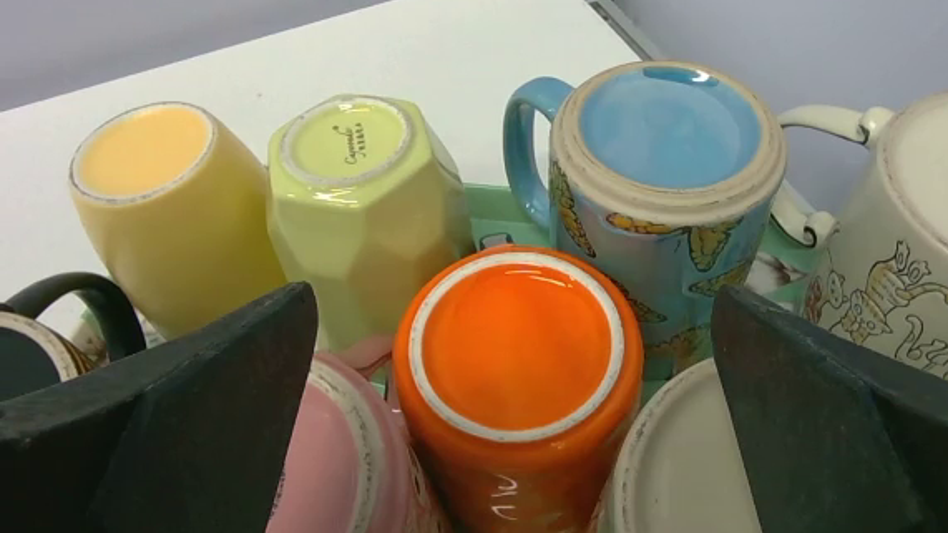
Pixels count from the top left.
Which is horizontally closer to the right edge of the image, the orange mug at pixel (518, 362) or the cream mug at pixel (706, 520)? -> the cream mug
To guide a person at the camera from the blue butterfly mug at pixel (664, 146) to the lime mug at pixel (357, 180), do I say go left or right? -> left
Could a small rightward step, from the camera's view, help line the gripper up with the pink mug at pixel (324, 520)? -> no
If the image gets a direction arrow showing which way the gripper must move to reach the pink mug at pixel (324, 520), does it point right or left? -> left
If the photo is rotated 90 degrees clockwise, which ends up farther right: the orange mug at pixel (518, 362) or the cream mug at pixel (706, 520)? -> the orange mug
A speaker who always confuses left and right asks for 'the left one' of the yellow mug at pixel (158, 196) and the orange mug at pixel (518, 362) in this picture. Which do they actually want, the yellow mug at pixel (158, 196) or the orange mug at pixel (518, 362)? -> the orange mug
